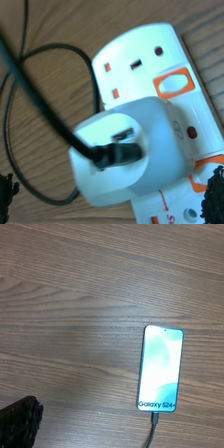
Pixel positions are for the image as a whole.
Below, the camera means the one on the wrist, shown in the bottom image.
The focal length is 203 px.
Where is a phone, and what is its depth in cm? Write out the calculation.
Pixel: (160, 368)
Endpoints: (156, 410), (165, 327)
Size in pixels = sqrt((165 - 156)**2 + (410 - 327)**2) = 83 px
Actual size ~ 15.6 cm
Depth = focal length * actual size / size in pixels = 203 * 15.6 / 83 = 38.2 cm
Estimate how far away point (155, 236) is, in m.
0.38
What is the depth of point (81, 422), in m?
0.36
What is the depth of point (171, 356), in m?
0.38
